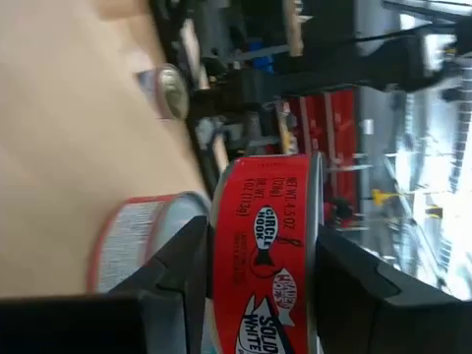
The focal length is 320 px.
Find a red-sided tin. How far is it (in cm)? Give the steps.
Position in the image: (266, 210)
Edges: (214, 254), (313, 254)
Span in pixels = 313 - 214 = 99 px
True span ≈ 2.7 cm
Depth = focal length · true span / span in pixels = 320 · 2.7 / 99 = 8.7 cm
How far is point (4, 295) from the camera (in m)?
0.101
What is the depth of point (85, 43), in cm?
14.7
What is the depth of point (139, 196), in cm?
18.0
